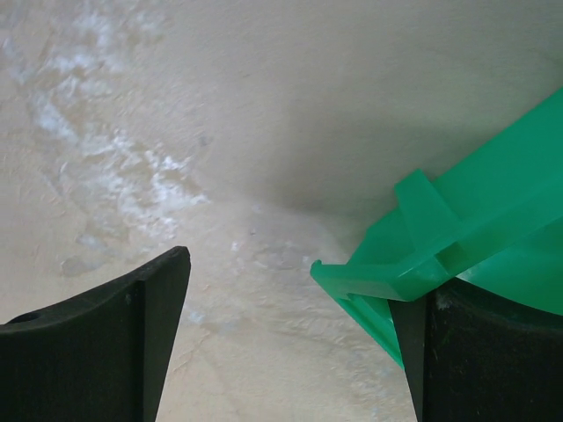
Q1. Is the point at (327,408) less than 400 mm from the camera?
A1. Yes

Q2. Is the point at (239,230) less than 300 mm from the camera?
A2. Yes

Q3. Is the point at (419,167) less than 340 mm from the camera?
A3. Yes

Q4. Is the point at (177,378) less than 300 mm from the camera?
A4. Yes

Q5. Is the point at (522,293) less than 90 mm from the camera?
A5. No

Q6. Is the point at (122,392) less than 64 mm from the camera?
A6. No

